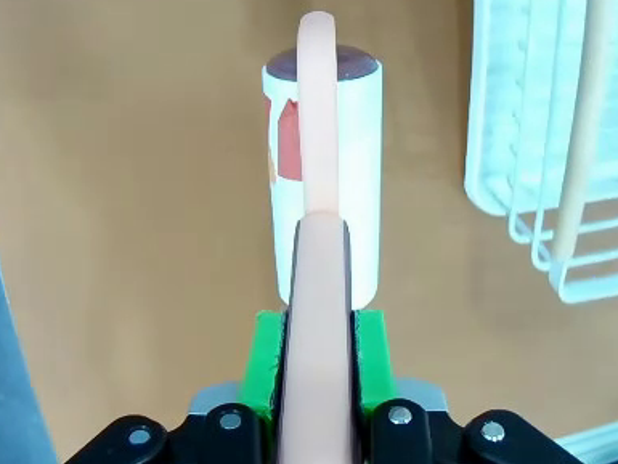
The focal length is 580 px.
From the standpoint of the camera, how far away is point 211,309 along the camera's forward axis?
1.509 feet

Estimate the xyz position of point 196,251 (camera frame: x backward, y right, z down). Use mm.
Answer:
(-441, -86, 15)

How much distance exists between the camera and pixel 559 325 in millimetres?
516

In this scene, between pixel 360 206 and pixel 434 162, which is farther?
pixel 434 162

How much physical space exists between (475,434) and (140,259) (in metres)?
0.37

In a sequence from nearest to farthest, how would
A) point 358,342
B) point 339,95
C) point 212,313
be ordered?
point 358,342 < point 339,95 < point 212,313

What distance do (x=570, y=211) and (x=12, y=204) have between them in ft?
1.28

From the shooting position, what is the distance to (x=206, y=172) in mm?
420

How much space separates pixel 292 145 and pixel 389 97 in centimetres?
26.3

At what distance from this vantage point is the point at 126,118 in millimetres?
397

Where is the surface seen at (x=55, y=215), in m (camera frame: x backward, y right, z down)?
(-0.415, -0.193, -0.010)

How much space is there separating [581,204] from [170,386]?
354 millimetres

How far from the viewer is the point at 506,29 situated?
408 mm

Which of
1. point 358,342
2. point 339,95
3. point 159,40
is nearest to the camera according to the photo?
point 358,342

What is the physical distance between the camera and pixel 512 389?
535 mm

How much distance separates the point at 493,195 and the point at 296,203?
314 mm

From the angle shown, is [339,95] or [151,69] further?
[151,69]

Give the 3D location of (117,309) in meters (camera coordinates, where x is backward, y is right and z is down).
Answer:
(-0.449, -0.153, 0.063)

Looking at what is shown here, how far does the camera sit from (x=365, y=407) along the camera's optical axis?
11.6 cm

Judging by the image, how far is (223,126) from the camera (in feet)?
1.34

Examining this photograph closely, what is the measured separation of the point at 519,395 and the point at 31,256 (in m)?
0.47

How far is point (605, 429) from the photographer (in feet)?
2.34

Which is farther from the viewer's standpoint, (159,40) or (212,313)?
(212,313)
